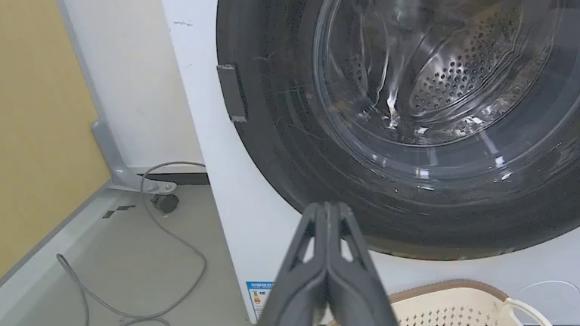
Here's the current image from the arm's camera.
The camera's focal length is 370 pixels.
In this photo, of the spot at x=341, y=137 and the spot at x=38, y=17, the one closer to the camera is the spot at x=341, y=137.
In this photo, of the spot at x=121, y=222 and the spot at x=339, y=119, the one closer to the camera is the spot at x=339, y=119.
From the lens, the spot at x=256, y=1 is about 36.7 cm away.
